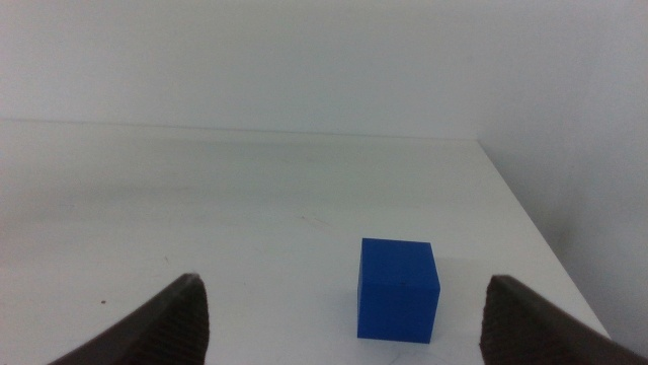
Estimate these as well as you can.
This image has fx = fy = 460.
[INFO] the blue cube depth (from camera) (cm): 28.5
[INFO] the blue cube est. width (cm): 4.9
